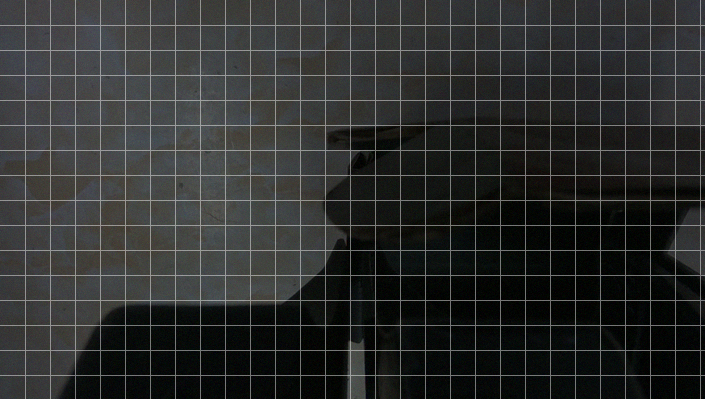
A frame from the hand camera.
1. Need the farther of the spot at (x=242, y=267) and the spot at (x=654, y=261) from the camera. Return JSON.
{"value": "spot at (x=242, y=267)"}
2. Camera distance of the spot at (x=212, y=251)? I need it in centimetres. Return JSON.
{"value_cm": 19.2}
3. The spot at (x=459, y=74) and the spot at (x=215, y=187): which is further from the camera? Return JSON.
{"value": "spot at (x=215, y=187)"}
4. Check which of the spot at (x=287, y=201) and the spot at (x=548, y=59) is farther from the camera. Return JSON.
{"value": "spot at (x=287, y=201)"}
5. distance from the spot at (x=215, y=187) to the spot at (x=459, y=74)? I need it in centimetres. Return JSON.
{"value_cm": 12.6}
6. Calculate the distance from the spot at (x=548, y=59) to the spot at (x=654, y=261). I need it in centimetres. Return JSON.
{"value_cm": 9.2}
